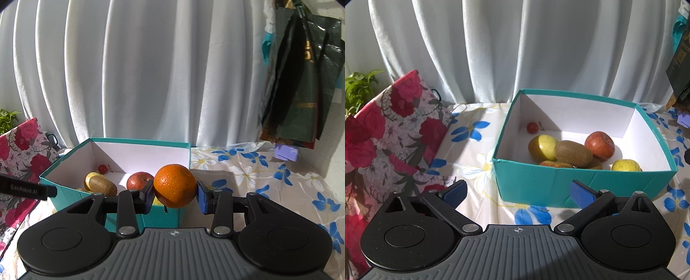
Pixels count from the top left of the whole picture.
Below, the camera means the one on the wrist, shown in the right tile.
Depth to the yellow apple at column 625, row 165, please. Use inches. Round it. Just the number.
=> 9
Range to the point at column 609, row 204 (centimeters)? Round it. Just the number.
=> 8
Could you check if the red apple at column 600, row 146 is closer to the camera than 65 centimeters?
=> yes
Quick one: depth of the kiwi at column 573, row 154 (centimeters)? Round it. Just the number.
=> 25
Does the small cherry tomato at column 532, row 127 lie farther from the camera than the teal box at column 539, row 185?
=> yes
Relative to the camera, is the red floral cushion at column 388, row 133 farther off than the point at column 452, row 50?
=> no
